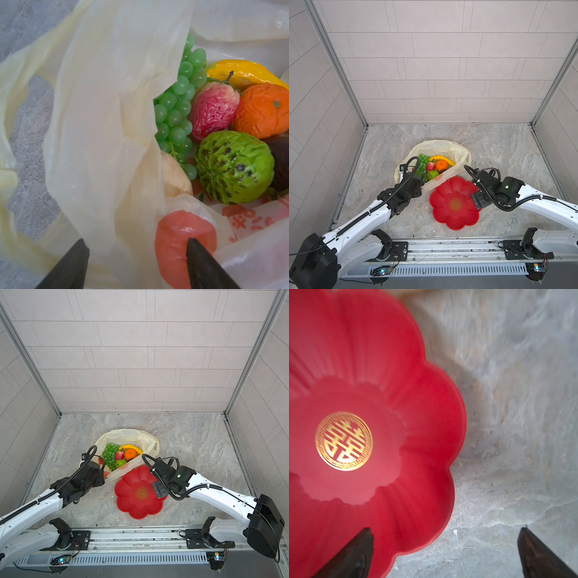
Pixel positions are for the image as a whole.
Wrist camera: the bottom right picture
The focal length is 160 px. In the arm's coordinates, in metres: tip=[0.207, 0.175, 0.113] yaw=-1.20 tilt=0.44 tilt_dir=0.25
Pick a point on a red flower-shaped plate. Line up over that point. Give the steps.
Red flower-shaped plate: at (396, 364)
Spot straight below the gripper: (438, 500)
Gap right in the image ~ -0.041 m
Gap up in the image ~ 0.122 m
Image right, in the arm's axes = (cos(yaw), sin(yaw)) = (cos(-1.20), sin(-1.20)) = (0.362, -0.932)
Image up, in the arm's axes = (-sin(yaw), cos(yaw)) = (0.932, 0.362)
Move = gap right * image right + gap up * image up = -0.041 * (0.362, -0.932) + 0.122 * (0.932, 0.362) = (0.099, 0.082) m
Goal = tip + move = (0.207, 0.175) + (0.099, 0.082) = (0.306, 0.257) m
Distance to move = sqrt(0.099**2 + 0.082**2) = 0.129 m
Lined up already (within 0.02 m)? 0.129 >= 0.02, so no
